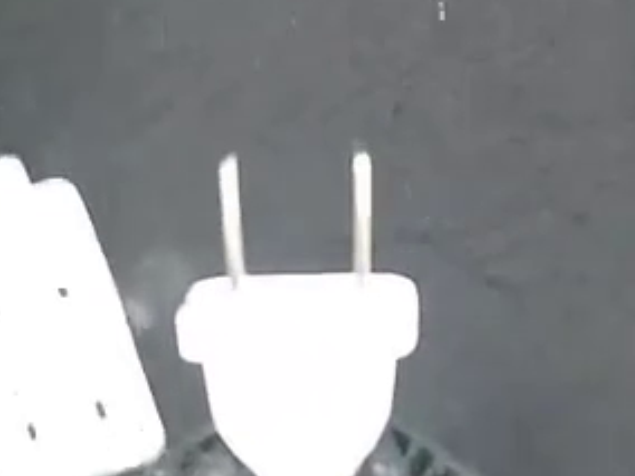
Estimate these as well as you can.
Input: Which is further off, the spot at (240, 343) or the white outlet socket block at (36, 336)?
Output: The white outlet socket block at (36, 336).
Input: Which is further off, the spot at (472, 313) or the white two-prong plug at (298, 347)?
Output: The spot at (472, 313).
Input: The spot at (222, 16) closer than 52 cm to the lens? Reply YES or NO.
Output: YES.
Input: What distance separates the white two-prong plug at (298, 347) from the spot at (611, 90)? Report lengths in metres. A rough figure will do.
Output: Approximately 0.14 m.
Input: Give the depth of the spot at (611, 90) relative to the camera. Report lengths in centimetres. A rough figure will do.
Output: Approximately 23 cm.
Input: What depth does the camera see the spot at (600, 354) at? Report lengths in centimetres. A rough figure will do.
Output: Approximately 22 cm.
